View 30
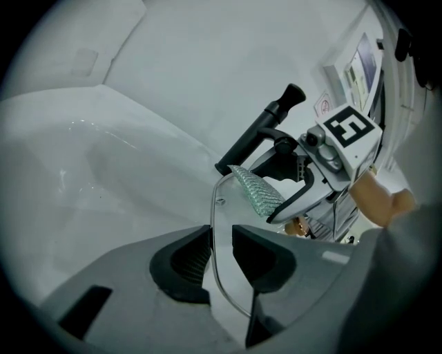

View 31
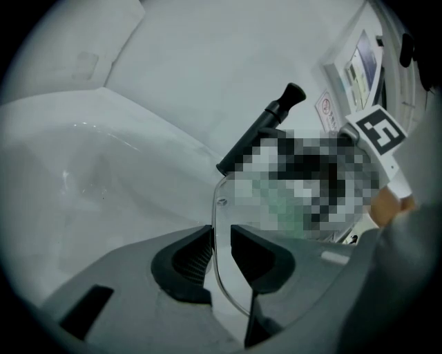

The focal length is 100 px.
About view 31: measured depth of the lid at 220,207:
18.5cm
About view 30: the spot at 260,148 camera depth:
31.6cm
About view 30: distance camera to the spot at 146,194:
11.4cm
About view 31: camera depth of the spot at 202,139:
27.3cm
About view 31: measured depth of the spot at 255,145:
18.9cm
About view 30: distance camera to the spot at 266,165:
17.1cm
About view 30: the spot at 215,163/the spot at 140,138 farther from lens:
The spot at 215,163
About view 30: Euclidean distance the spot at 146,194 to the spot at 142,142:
8.5cm
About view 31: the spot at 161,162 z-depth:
14.9cm
